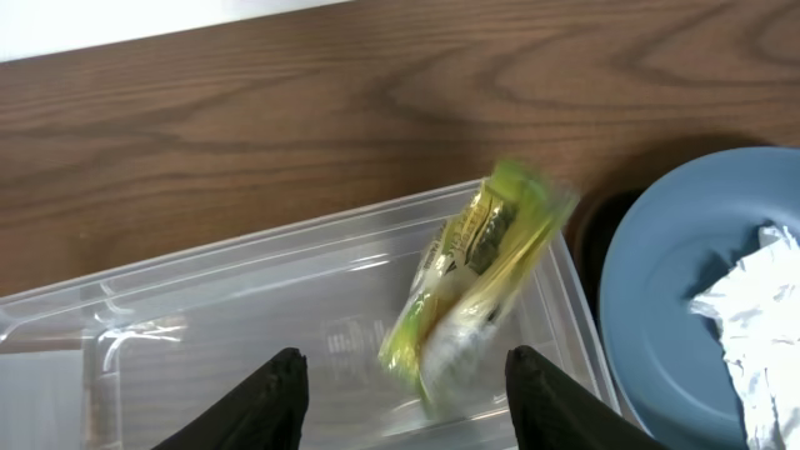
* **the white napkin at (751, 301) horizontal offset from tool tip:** Right 213 mm
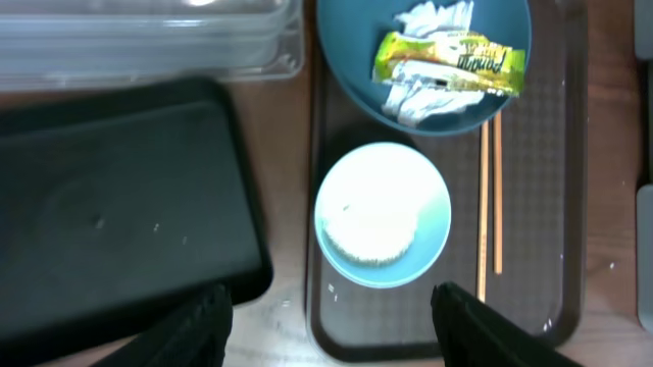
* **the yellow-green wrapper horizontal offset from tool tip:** Right 114 mm
